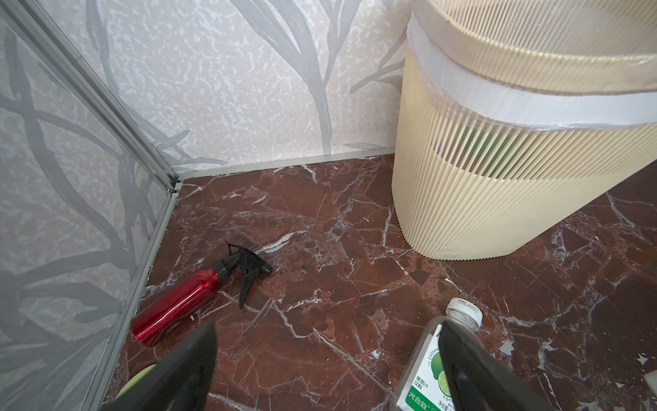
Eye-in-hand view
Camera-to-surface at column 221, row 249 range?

about 42.0 cm

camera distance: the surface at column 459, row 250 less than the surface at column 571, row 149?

no

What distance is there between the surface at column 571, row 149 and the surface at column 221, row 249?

about 46.6 cm

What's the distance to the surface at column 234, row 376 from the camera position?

about 31.0 cm

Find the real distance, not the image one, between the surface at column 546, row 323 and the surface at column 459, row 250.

about 14.1 cm

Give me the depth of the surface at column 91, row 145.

about 40.0 cm

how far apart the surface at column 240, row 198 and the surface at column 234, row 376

about 29.3 cm

